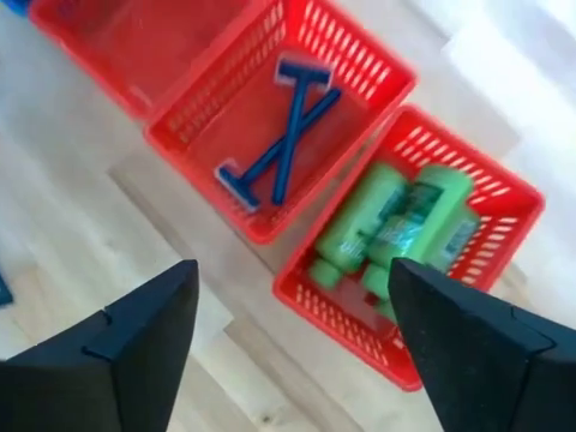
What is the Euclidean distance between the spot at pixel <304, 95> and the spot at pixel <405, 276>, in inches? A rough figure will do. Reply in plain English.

The distance from the spot at pixel <304, 95> to the spot at pixel <405, 276> is 9 in.

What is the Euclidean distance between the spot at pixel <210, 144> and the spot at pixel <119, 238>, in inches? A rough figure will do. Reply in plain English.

The distance from the spot at pixel <210, 144> to the spot at pixel <119, 238> is 4 in.

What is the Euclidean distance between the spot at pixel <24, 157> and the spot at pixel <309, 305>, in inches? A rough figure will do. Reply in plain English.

The distance from the spot at pixel <24, 157> to the spot at pixel <309, 305> is 10 in.

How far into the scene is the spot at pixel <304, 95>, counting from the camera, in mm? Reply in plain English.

From the lens, the spot at pixel <304, 95> is about 294 mm away.

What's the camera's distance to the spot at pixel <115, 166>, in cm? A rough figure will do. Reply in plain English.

In this image, the depth of the spot at pixel <115, 166> is roughly 30 cm.

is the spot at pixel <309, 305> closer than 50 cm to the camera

Yes.

